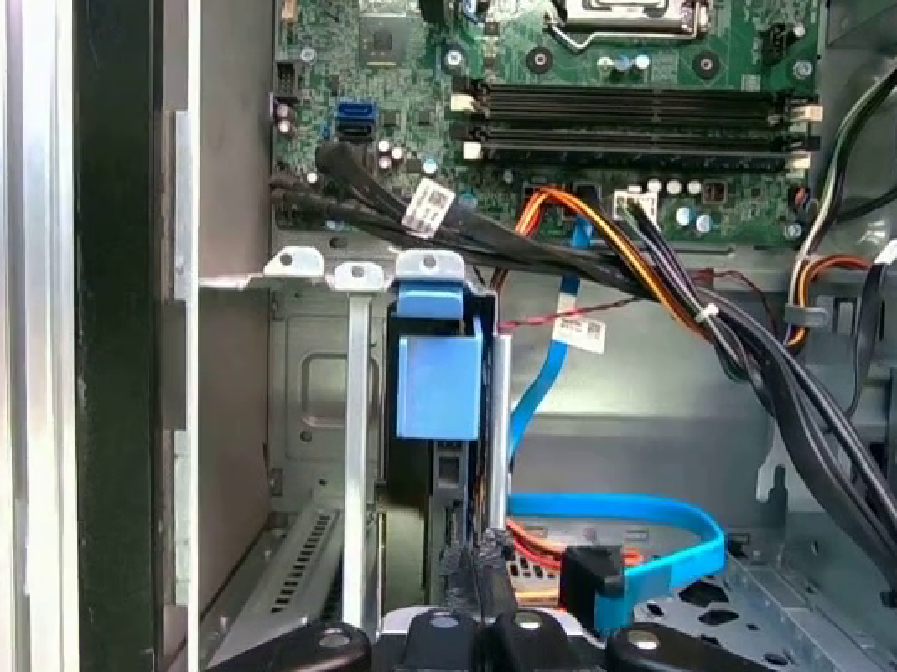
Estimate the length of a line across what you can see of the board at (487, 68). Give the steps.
Actual size ≈ 23.4 cm
Edge pixels: (289, 64), (812, 75)
Size in the image = √((812 − 289)² + (75 − 64)²) = 523 px
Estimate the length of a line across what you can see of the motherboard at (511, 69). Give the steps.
Actual size ≈ 24.1 cm
Edge pixels: (276, 66), (814, 75)
Size in the image = √((814 − 276)² + (75 − 66)²) = 538 px
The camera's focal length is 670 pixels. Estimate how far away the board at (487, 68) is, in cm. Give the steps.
Depth = focal length × actual size / size in the image = 670 × 23.4 / 523 = 30.0 cm
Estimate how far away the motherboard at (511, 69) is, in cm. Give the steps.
Depth = focal length × actual size / size in the image = 670 × 24.1 / 538 = 30.0 cm
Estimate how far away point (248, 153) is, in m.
0.275
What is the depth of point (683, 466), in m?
0.330
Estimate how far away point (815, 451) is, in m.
0.209
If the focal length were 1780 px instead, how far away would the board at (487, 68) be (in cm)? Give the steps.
Depth = focal length × actual size / size in the image = 1780 × 23.4 / 523 = 79.6 cm
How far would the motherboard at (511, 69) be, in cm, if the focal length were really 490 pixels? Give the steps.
Depth = focal length × actual size / size in the image = 490 × 24.1 / 538 = 21.9 cm
